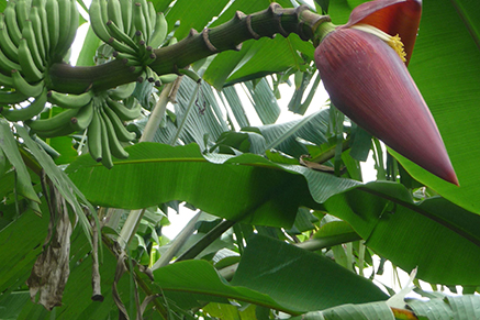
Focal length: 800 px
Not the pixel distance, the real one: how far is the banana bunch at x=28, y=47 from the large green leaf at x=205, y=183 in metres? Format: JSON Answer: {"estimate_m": 0.90}
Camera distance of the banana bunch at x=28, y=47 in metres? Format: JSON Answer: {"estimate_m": 1.24}
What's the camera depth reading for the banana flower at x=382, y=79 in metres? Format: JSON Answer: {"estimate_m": 1.04}
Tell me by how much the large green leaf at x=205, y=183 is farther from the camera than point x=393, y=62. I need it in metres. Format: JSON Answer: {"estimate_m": 0.97}
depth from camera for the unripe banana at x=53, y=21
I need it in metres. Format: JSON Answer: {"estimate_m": 1.32}
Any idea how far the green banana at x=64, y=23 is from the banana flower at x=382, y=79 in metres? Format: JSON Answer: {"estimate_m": 0.56}
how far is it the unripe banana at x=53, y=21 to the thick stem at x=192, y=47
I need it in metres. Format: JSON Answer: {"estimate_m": 0.29}
